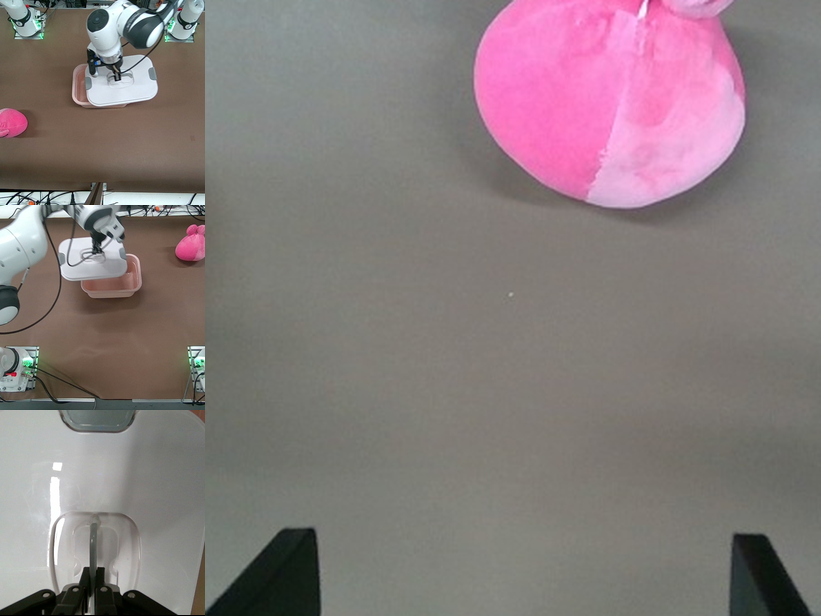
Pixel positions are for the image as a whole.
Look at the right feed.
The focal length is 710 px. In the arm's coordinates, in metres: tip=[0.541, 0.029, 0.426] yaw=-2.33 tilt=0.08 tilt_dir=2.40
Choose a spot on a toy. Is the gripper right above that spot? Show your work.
Toy: pixel (612, 84)
Where the gripper would land: (559, 268)
Gap right in the image ≈ 0.036 m
Gap up in the image ≈ 0.132 m
Image right, in the arm's axes = (cos(yaw), sin(yaw)) = (cos(-2.33), sin(-2.33)) = (-0.688, -0.725)
Image up, in the arm's axes = (-sin(yaw), cos(yaw)) = (0.725, -0.688)
Move = gap right * image right + gap up * image up = 0.036 * (-0.688, -0.725) + 0.132 * (0.725, -0.688) = (0.071, -0.117) m
Target = tip + move = (0.541, 0.029) + (0.071, -0.117) = (0.612, -0.088) m
Length of the move = sqrt(0.071^2 + (-0.117)^2) = 0.137 m
Lined up (within 0.02 m)? 0.137 >= 0.02, so no
